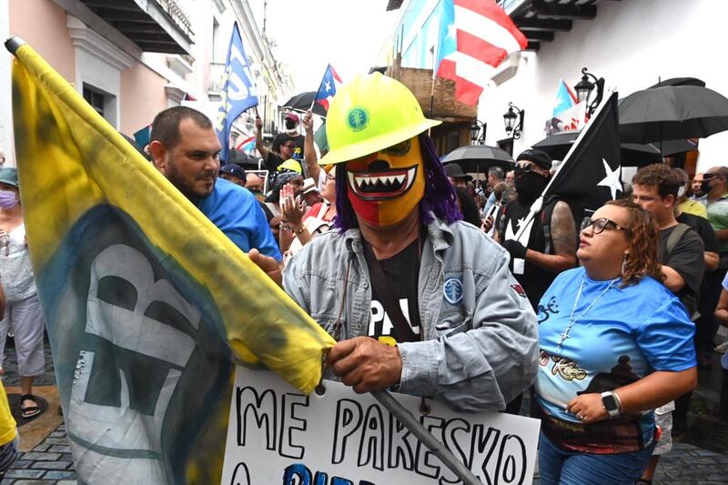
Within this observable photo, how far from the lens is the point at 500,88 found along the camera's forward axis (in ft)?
55.9

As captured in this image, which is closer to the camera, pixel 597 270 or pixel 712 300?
pixel 597 270

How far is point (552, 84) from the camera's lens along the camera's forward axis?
1312 cm

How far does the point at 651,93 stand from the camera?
19.6 feet

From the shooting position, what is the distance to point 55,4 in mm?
9781

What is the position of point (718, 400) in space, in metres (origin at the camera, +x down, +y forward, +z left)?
(1.49, 5.32, -3.33)

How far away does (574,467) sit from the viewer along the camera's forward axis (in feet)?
7.60

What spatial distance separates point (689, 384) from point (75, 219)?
2346mm

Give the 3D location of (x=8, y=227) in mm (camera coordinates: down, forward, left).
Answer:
(-127, 4930, 3093)

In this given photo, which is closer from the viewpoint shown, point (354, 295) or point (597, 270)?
point (354, 295)

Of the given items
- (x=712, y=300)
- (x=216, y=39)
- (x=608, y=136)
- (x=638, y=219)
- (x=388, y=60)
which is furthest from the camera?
(x=388, y=60)

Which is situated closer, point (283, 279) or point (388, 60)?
point (283, 279)

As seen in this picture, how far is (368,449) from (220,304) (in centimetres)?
61

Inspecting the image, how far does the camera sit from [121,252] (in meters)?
1.66

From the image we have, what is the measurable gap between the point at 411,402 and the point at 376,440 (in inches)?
6.3

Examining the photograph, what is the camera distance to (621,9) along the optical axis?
34.3ft

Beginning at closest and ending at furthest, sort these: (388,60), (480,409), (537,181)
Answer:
1. (480,409)
2. (537,181)
3. (388,60)

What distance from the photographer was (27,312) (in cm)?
485

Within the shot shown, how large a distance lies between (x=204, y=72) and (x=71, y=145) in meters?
21.3

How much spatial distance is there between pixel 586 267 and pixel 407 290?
3.75 ft

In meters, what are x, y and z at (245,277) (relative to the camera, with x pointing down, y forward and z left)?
(0.09, 1.49, 0.31)

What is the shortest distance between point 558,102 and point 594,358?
9.76 metres

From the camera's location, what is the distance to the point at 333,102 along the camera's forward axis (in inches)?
72.8
